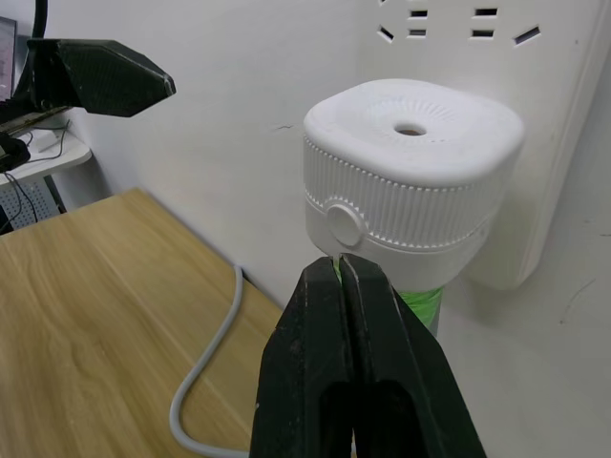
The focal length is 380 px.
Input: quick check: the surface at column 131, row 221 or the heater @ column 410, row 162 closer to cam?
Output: the heater @ column 410, row 162
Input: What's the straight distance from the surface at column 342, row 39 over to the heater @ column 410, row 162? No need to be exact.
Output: approximately 0.13 m
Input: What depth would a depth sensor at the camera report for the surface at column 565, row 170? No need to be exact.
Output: approximately 0.13 m
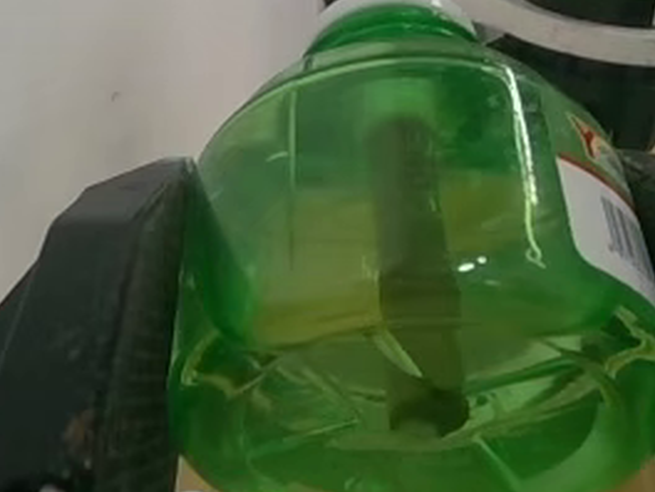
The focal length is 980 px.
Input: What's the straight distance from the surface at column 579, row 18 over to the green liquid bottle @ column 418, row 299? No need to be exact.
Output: approximately 0.20 m
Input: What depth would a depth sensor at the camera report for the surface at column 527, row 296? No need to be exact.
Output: approximately 0.08 m
